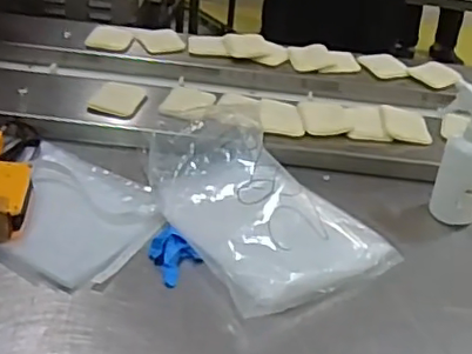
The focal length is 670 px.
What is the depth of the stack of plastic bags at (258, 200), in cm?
99.5
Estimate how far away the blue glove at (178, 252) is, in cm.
91.3
